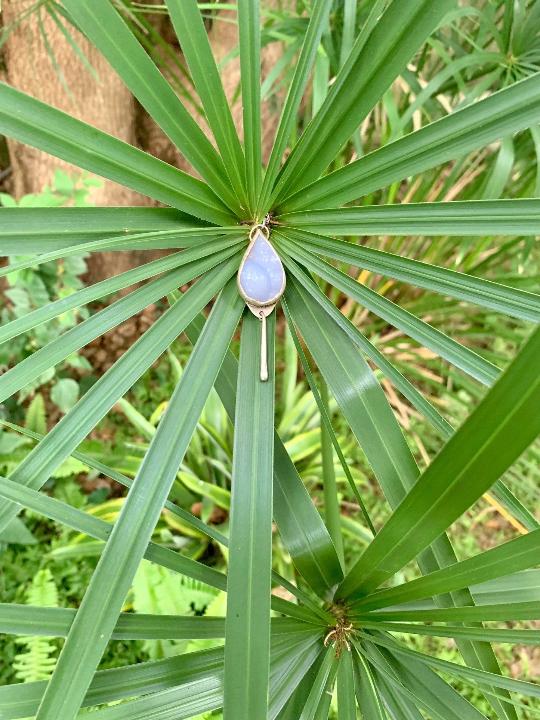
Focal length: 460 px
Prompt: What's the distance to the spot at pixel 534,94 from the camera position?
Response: 145 millimetres

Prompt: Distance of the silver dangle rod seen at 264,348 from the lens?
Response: 167 millimetres

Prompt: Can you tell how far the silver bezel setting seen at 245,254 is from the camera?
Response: 172 millimetres

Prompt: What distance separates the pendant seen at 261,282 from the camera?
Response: 167 millimetres

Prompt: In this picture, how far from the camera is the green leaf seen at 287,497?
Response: 180 millimetres

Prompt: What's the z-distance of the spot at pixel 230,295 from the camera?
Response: 176 millimetres

